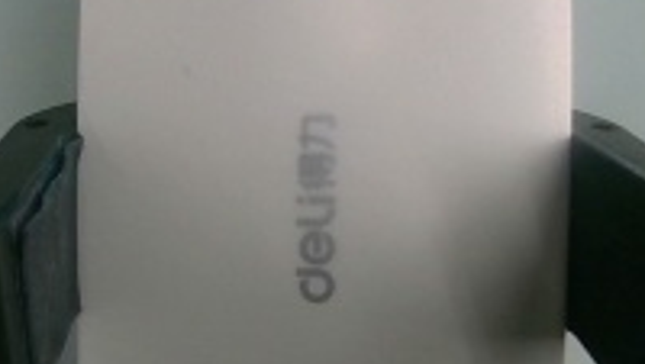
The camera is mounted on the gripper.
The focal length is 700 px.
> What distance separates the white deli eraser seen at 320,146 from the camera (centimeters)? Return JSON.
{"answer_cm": 8.7}
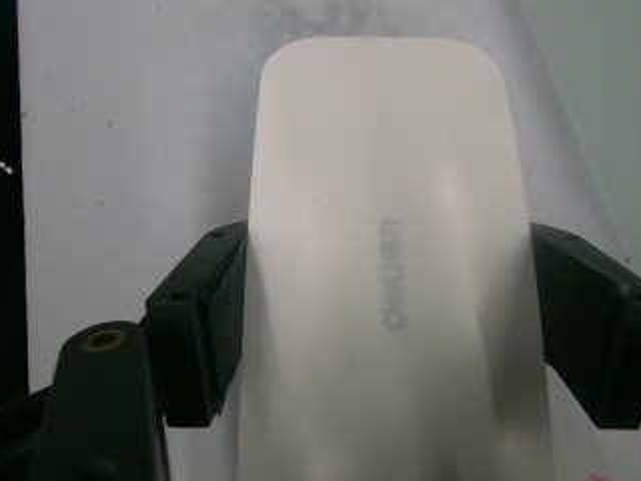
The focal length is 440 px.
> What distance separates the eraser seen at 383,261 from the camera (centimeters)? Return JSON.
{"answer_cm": 8.7}
